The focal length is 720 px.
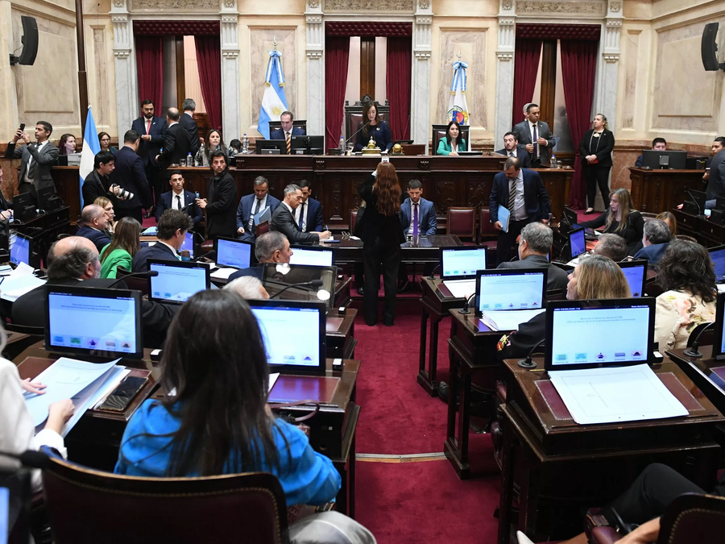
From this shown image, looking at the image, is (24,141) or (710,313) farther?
(24,141)

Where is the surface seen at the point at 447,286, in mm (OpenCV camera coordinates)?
(586, 100, 4984)

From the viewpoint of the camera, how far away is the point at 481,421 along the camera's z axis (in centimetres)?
465

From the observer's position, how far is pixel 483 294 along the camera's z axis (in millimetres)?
4137

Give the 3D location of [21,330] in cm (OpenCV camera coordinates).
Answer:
(-169, 29, 359)

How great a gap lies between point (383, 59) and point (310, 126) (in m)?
1.86

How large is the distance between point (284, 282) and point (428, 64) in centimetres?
884

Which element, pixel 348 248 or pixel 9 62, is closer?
pixel 348 248

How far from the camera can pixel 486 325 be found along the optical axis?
388cm

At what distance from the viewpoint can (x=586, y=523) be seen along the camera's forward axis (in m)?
2.24

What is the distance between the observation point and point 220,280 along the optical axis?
4.87 m

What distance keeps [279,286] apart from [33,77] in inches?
322

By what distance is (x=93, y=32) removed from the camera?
39.7ft

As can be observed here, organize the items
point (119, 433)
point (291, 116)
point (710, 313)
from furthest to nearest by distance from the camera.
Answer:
point (291, 116) > point (710, 313) > point (119, 433)

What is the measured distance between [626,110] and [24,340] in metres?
11.3

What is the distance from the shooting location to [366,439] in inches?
174

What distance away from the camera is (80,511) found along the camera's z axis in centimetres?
157

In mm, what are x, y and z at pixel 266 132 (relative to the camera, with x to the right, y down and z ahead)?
(-1601, -2318, 12031)

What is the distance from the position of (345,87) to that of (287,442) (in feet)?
37.2

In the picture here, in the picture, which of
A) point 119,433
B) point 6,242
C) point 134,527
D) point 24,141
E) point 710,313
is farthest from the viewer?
point 24,141

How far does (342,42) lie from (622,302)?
33.8 ft

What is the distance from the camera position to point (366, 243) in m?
6.54

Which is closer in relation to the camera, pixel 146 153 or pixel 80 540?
pixel 80 540
